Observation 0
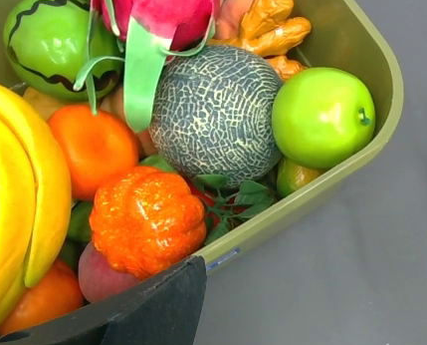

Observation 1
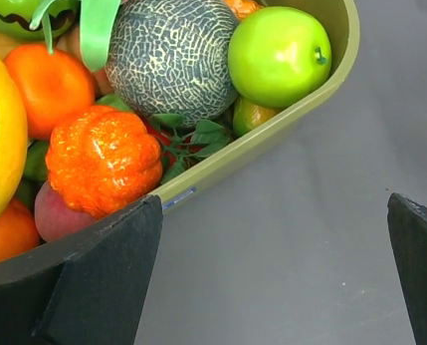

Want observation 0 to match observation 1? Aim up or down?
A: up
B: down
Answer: B
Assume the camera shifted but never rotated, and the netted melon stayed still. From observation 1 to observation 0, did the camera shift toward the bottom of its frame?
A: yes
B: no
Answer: B
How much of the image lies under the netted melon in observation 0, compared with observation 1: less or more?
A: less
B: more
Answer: A
